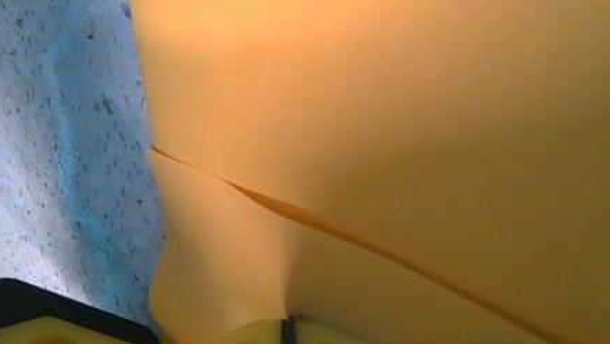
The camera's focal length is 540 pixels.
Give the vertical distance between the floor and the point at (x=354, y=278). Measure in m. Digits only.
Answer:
0.000
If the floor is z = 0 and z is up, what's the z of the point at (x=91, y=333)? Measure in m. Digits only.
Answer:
0.018
